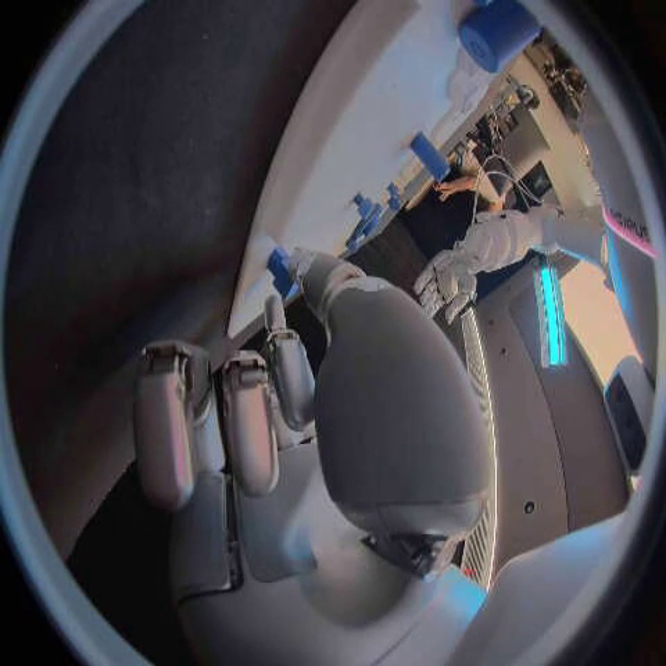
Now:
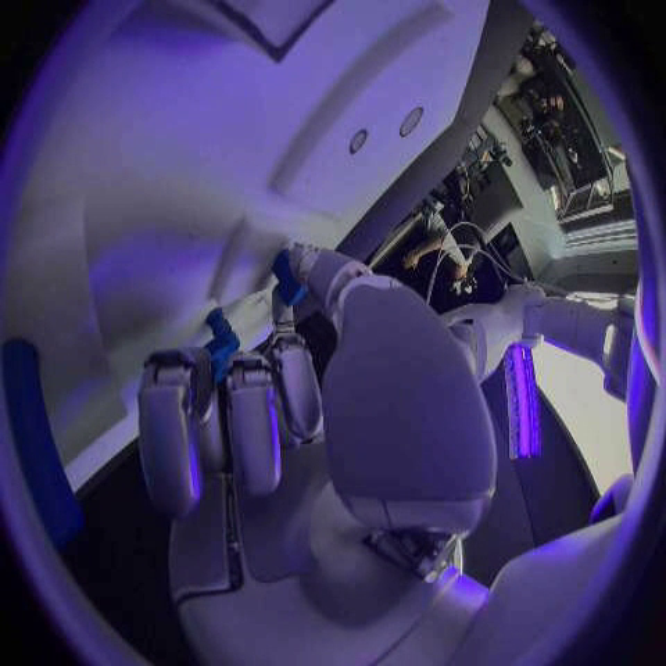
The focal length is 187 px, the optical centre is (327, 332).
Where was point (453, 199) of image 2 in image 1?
[484, 138]
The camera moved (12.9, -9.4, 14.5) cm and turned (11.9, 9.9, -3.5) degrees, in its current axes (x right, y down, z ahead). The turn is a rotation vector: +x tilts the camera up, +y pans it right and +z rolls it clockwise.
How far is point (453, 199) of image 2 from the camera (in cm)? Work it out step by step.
Match in image 1: (484, 138)
Lens distortion: too large to triangulate
Depth by eye ≈ 58.4 cm
